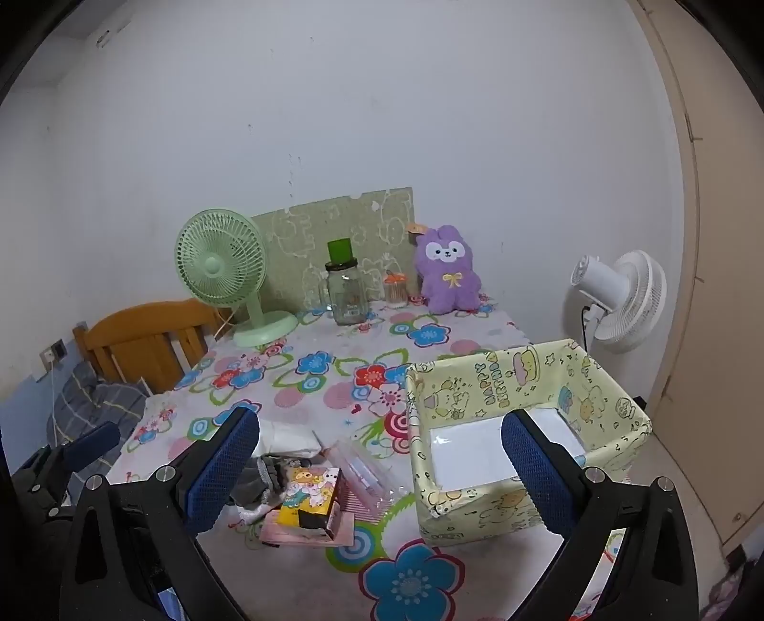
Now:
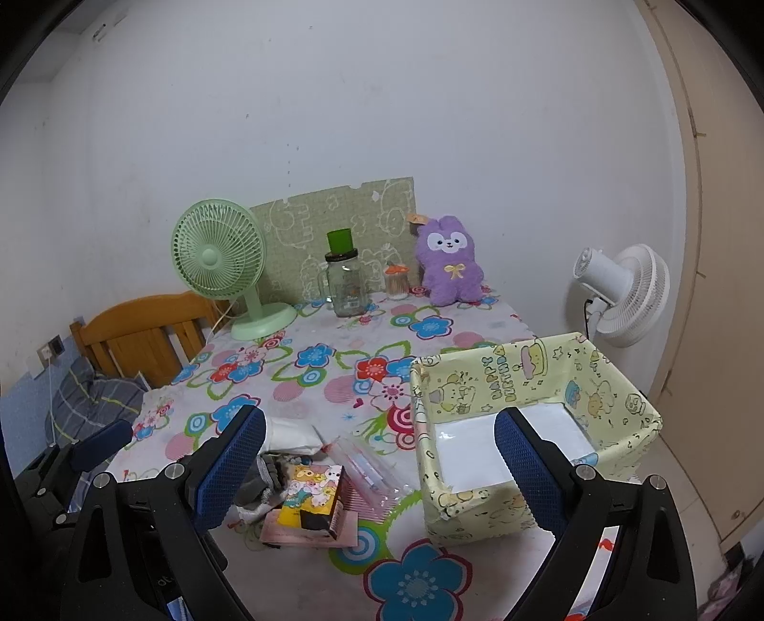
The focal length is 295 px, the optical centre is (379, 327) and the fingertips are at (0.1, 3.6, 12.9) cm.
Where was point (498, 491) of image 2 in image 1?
[487, 491]
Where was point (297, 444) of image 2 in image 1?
[297, 447]
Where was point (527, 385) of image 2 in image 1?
[520, 391]
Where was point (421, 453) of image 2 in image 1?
[413, 454]
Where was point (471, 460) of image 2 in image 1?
[465, 464]
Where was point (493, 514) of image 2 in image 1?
[483, 513]
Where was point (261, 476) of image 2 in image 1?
[261, 477]
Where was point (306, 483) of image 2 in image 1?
[304, 484]
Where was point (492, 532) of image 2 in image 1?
[483, 532]
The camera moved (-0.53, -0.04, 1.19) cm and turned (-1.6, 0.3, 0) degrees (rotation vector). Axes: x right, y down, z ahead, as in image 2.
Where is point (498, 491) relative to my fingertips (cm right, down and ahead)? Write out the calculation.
In image 1: (487, 491)
Lens distortion: too large to triangulate
Depth ≈ 14.0 cm
Right of the camera ≈ 6.8 cm
Down from the camera ≈ 9.4 cm
Offset = (right, down, depth) - fingertips = (6.8, 9.4, 14.0) - (0.1, 3.6, 12.9) = (6.7, 5.8, 1.1) cm
Between the fingers? no
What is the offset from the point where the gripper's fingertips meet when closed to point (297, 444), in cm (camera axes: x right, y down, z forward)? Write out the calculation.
In image 1: (297, 447)
Lens distortion: small
With the camera's turn undone = (297, 447) rotated by (1.6, -0.3, 0) degrees = (296, 438)
Shift in y = 438 - 444 = -6 px, too small to triangulate
Depth ≈ 27.0 cm
Right of the camera ≈ -8.2 cm
Down from the camera ≈ 11.6 cm
Offset = (right, down, depth) - fingertips = (-8.2, 11.6, 27.0) - (0.1, 3.6, 12.9) = (-8.3, 8.0, 14.1) cm
Between the fingers? no
